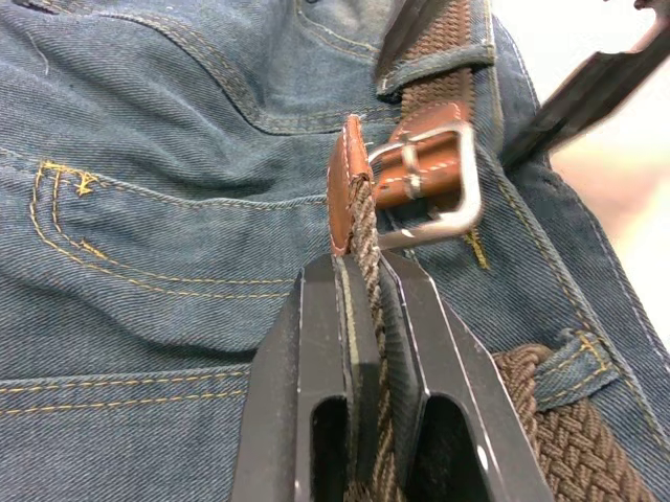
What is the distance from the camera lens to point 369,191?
88mm

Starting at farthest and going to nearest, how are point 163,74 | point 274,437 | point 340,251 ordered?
1. point 163,74
2. point 340,251
3. point 274,437

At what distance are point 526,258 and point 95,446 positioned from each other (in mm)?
115

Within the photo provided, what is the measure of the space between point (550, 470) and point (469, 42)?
0.501ft

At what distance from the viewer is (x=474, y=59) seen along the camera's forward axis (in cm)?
16.2

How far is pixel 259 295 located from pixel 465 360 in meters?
0.06

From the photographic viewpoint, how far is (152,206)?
121 millimetres

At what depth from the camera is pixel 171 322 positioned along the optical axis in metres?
0.10

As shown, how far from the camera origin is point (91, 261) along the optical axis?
0.340 feet

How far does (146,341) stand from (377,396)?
0.207 feet

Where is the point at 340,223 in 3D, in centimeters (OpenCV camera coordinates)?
(0.1, -0.6, 9.2)

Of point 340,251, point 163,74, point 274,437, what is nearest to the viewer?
point 274,437

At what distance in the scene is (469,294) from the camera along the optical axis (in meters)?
0.12

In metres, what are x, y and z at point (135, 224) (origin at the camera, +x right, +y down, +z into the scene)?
(-0.057, -0.007, 0.117)

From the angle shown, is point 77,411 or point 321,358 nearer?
point 321,358

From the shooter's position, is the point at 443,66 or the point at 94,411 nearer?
the point at 94,411

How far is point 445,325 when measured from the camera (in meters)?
0.07

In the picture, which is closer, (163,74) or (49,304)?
(49,304)

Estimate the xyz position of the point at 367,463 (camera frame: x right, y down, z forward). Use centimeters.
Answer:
(0.5, 3.4, 6.5)

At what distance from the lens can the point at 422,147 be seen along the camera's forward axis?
121mm

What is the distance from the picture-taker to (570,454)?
0.266 ft

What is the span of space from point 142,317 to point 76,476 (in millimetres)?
35
